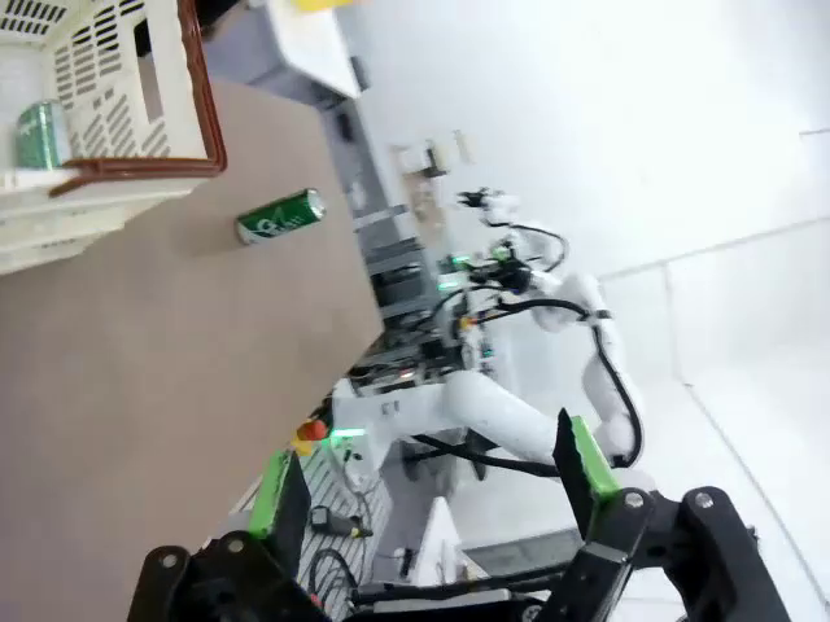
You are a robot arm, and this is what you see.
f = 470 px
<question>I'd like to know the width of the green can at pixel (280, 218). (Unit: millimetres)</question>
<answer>Roughly 48mm</answer>
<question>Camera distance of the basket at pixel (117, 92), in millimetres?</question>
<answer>Roughly 325mm</answer>
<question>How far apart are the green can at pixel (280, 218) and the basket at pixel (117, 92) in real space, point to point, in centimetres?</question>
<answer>Roughly 34.1cm</answer>
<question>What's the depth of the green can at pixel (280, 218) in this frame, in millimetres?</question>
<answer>Roughly 655mm</answer>
